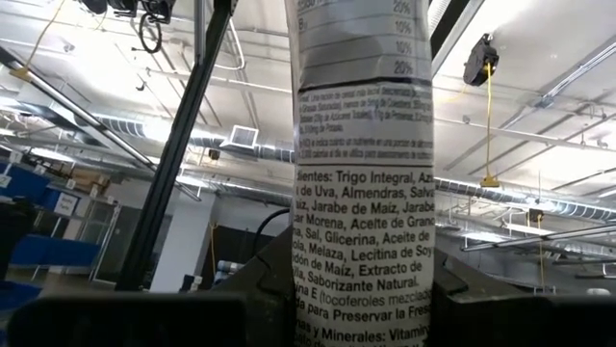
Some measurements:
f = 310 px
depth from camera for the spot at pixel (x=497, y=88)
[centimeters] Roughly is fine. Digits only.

268

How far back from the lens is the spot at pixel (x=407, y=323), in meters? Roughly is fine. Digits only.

0.06

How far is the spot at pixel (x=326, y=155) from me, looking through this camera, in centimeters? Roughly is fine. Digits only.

6

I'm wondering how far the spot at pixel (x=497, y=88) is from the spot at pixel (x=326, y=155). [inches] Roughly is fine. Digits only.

125

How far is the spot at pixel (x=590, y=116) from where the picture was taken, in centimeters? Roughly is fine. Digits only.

277

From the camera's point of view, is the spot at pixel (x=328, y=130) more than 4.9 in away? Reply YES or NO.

NO

